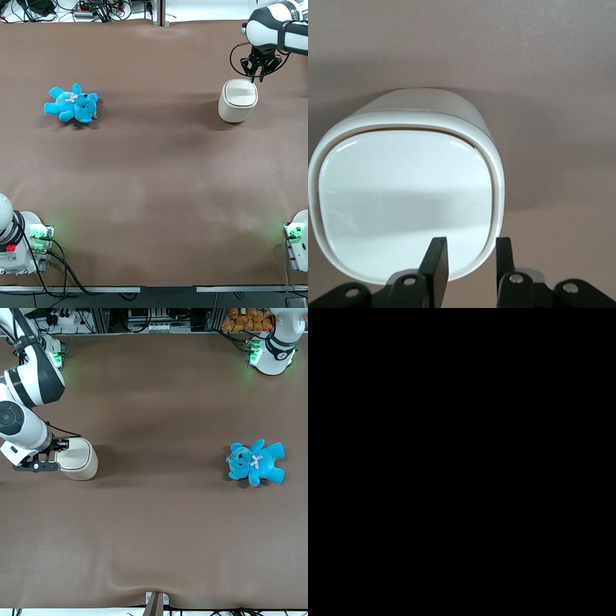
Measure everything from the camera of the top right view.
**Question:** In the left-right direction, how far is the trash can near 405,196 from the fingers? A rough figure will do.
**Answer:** 5 cm to the left

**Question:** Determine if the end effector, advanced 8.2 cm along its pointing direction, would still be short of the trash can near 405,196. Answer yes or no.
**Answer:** no

